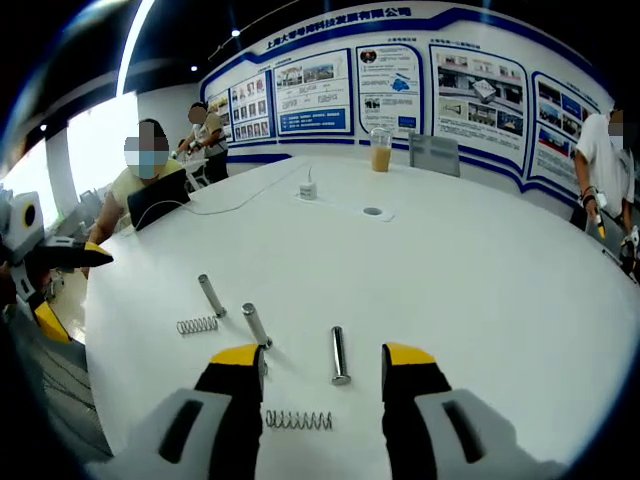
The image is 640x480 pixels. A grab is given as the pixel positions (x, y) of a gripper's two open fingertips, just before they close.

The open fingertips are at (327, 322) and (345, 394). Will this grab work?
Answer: Yes

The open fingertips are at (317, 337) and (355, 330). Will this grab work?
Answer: Yes

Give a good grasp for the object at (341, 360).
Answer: [[335, 319], [342, 397]]

